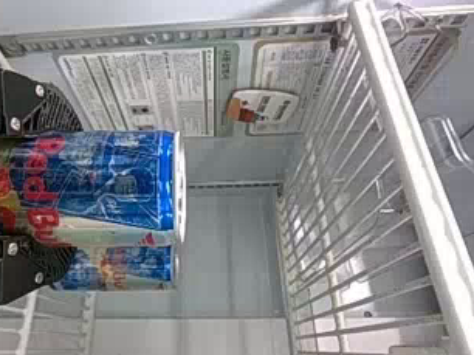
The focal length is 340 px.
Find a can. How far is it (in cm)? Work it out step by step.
Location: (82, 189)
Edges: (45, 134), (45, 244)
Size in the image = 244 − 134 = 110 px
Real size ≈ 5.0 cm
Distance from the camera = focal length × real size ÷ size in the image = 340 × 5.0 ÷ 110 = 15.5 cm
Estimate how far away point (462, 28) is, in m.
0.267
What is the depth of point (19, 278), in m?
0.143
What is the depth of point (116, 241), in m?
0.146
